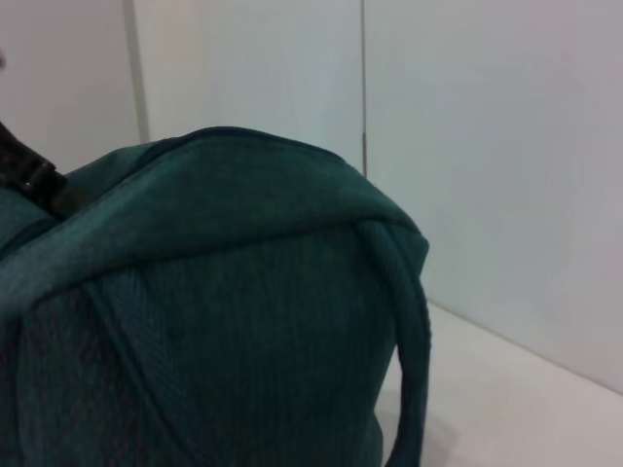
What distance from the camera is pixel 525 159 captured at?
443mm

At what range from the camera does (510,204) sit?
0.464m

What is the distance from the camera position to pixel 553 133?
0.419 meters

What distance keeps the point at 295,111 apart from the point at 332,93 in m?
0.080

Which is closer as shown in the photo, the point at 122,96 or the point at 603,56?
the point at 603,56

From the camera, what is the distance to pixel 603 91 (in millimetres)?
383

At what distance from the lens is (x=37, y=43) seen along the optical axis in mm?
1147

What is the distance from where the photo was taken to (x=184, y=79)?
0.968 metres

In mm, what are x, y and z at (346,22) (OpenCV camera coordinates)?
(27, -208, 578)

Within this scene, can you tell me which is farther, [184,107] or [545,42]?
[184,107]

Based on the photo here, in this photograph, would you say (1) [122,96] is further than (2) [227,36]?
Yes

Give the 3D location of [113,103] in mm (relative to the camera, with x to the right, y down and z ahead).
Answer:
(-427, -276, 1240)

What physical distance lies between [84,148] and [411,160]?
90.9 cm

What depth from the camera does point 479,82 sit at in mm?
461

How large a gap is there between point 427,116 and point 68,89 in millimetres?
921

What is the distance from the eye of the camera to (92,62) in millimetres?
1200

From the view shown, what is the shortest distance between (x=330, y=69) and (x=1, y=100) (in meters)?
0.824

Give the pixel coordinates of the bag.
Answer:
(195,321)
